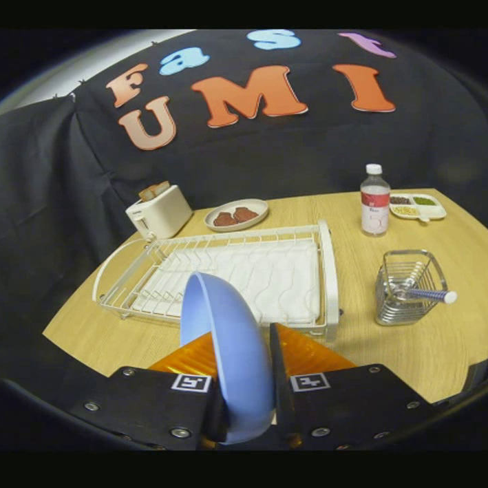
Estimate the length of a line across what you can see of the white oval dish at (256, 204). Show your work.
Physical size ≈ 19.8 cm
Edges: (204, 222), (268, 208)
Size in pixels = √((268 − 204)² + (222 − 208)²) = 66 px
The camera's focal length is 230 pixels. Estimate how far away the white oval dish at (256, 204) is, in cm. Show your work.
Depth = focal length × physical size ÷ size in pixels = 230 × 19.8 ÷ 66 = 69.0 cm
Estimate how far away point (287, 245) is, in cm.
48.4
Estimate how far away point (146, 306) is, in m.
0.433
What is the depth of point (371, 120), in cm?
48.7
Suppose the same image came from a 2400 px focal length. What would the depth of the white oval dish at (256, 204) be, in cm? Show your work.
Depth = focal length × physical size ÷ size in pixels = 2400 × 19.8 ÷ 66 = 720.0 cm
